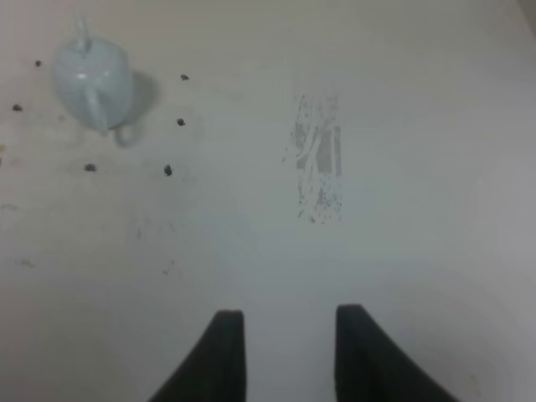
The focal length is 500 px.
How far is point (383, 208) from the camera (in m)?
0.451
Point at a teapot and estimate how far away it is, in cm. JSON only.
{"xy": [92, 79], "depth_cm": 44.5}
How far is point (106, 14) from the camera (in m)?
0.618
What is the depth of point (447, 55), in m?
0.587
